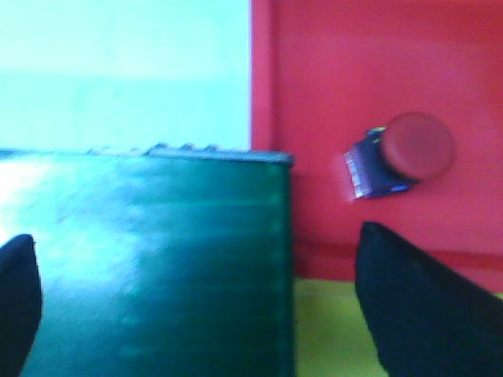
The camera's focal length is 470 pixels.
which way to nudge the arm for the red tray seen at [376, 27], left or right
right
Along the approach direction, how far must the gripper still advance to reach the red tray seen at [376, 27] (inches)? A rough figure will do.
11 in
